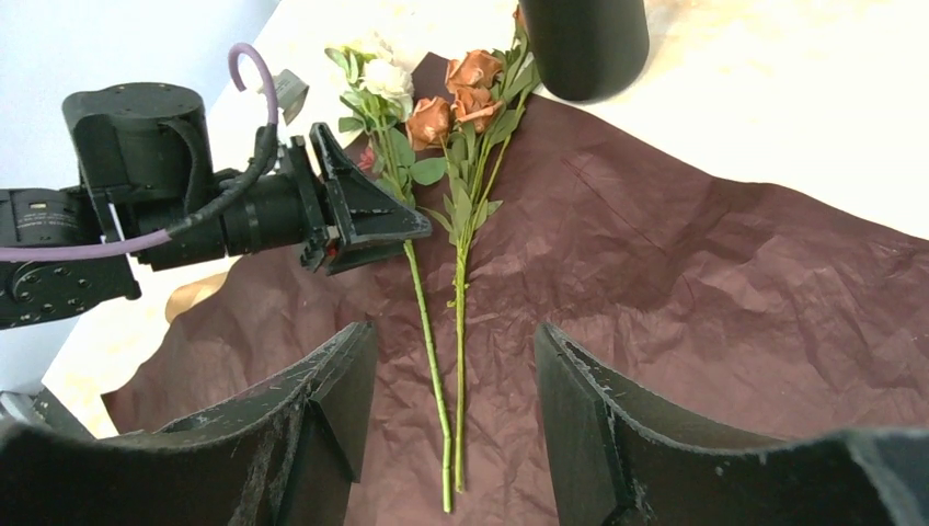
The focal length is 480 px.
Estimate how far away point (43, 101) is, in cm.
58.2
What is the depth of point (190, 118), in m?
0.269
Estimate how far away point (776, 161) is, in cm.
34.4
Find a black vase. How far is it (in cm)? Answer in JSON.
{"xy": [588, 33], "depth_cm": 36.9}
